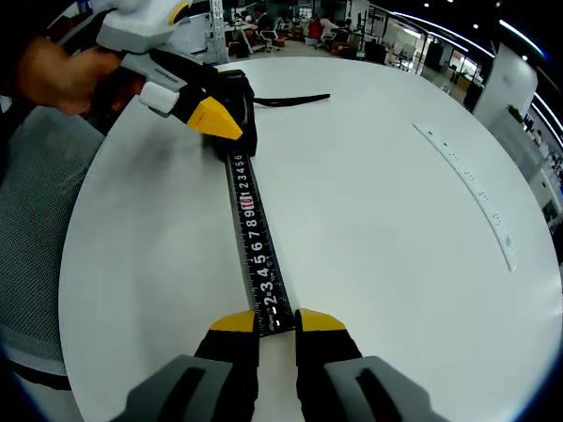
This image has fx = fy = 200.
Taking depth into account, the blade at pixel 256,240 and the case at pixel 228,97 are 12.9cm apart.
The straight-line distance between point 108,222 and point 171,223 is 9.3cm.
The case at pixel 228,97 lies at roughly 15.6cm from the camera.
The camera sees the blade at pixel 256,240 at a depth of 13.8cm.
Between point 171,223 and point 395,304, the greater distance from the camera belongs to point 171,223.
